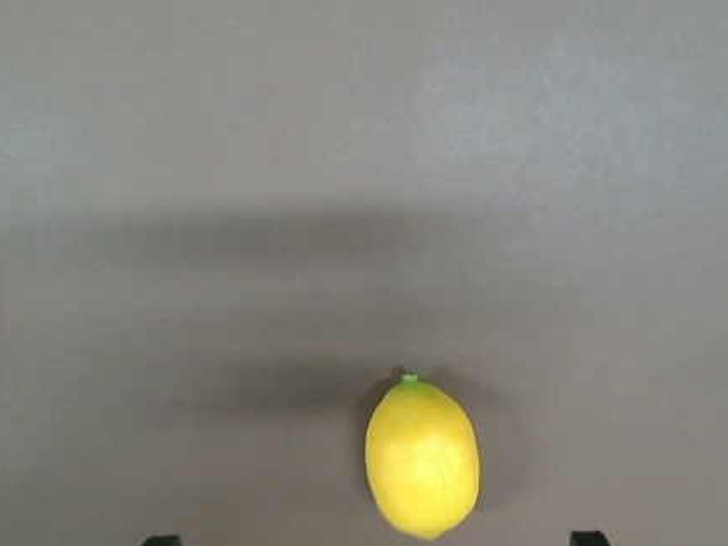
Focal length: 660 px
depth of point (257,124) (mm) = 399
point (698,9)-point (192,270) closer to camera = point (698,9)
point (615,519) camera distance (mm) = 405
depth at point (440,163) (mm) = 388
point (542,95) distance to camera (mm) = 374
